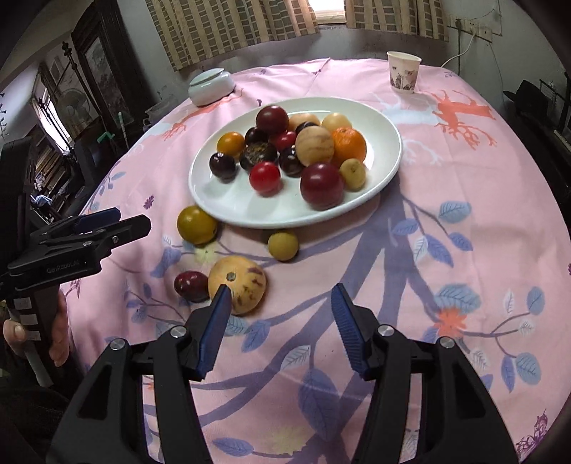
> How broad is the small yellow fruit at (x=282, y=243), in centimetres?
Around 2.5 cm across.
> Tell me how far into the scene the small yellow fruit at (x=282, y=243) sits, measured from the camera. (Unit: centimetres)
It's 17.6 cm away.
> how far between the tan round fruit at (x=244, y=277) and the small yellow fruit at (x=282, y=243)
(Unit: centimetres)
About 4.2 cm apart.
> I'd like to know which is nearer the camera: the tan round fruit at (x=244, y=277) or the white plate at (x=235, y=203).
The nearer one is the tan round fruit.
